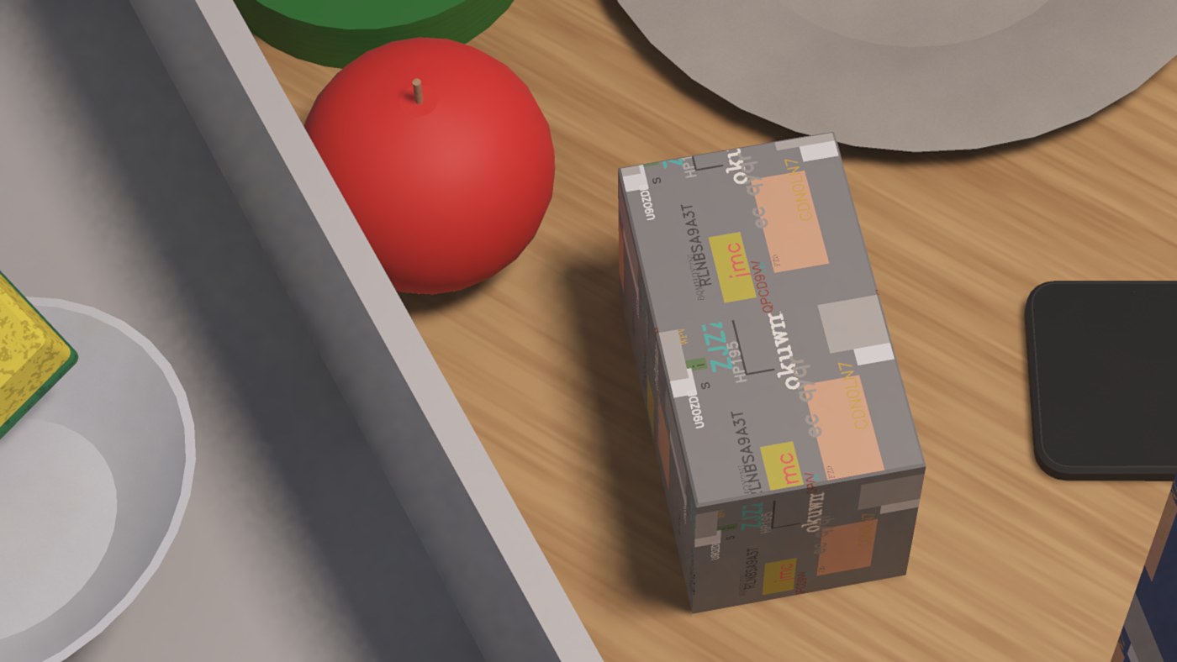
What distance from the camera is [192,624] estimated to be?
2.977ft

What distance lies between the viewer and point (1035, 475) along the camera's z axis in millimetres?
931

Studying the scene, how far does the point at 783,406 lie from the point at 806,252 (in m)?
0.052

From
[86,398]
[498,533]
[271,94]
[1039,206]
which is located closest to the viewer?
[498,533]

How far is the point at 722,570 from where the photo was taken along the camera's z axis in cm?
88.5

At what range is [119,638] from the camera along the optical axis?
2.971ft

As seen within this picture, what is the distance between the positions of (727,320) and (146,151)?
22.7cm

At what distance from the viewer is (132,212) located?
97.9cm

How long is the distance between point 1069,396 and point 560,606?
226 millimetres

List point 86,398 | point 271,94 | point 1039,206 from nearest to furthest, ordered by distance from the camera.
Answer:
point 271,94 → point 86,398 → point 1039,206

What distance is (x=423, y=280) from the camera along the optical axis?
0.927 metres

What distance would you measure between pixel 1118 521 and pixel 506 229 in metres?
0.209

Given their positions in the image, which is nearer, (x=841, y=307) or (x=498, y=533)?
(x=498, y=533)

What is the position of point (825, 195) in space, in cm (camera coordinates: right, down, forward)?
(7.0, -4.0, 89.3)

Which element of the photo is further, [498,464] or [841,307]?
[498,464]

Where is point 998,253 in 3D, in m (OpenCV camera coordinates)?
(0.132, -0.025, 0.970)

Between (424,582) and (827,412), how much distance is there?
14.1 centimetres

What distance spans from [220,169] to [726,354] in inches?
8.21

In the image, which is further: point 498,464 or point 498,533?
point 498,464

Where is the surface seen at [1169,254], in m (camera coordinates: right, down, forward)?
(0.187, -0.025, 0.969)

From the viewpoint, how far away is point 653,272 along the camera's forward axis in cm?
88.1

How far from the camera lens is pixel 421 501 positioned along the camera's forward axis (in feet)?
2.896

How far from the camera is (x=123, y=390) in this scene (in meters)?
0.908
